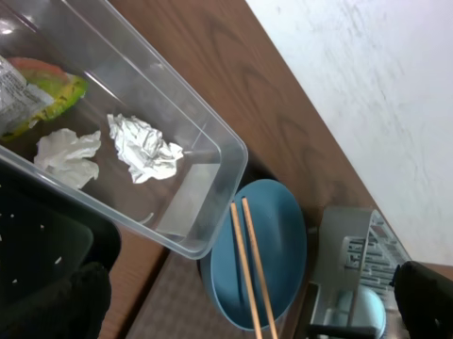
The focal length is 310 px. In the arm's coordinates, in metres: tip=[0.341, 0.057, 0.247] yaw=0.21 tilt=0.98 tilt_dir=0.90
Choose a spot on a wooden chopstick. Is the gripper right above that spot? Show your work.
Wooden chopstick: pixel (244, 201)
Where the gripper would land: (25, 226)
Gap right in the picture ≈ 0.259 m
Gap up in the picture ≈ 0.025 m
Picture right, in the arm's axes = (cos(yaw), sin(yaw)) = (cos(0.21), sin(0.21)) = (0.978, 0.208)
Picture up, in the arm's axes = (-sin(yaw), cos(yaw)) = (-0.208, 0.978)
Move = gap right · picture right + gap up · picture up = 0.259 · (0.978, 0.208) + 0.025 · (-0.208, 0.978) = (0.248, 0.078) m
Goal = tip + move = (0.341, 0.057) + (0.248, 0.078) = (0.589, 0.135) m
Length of the move = √(0.248² + 0.078²) = 0.260 m
Lined up (within 0.02 m)? 0.260 ≥ 0.02, so no
